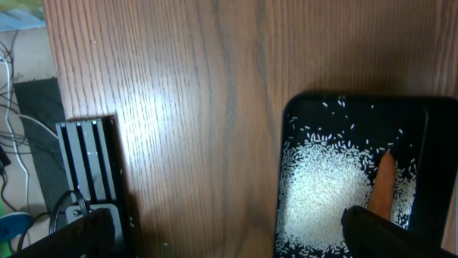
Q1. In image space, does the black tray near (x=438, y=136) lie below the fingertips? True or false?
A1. False

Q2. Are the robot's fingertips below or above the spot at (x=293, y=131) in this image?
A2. Below

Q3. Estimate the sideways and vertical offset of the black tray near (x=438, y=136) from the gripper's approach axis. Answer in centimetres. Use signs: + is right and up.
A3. 24.1, -5.3

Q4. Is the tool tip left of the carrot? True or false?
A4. True

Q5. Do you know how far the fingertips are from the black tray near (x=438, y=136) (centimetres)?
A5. 30.2

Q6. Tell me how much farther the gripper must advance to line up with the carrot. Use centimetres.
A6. 16.0

